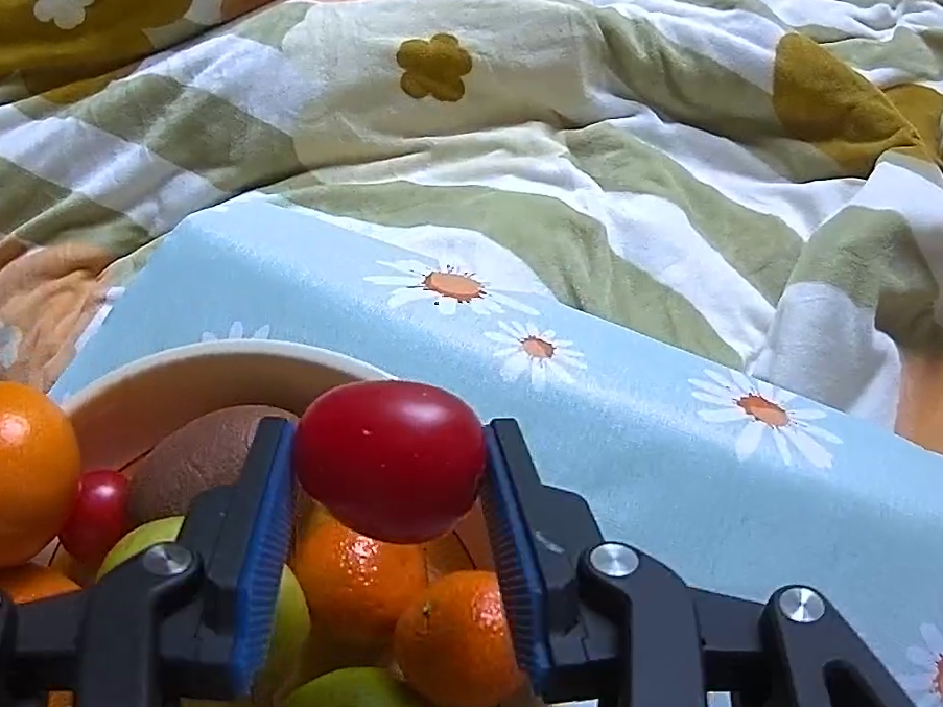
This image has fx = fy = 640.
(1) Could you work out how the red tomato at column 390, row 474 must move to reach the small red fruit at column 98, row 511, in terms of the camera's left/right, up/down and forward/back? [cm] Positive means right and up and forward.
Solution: (-9.2, -4.2, +7.8)
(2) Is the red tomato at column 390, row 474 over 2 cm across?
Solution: Yes.
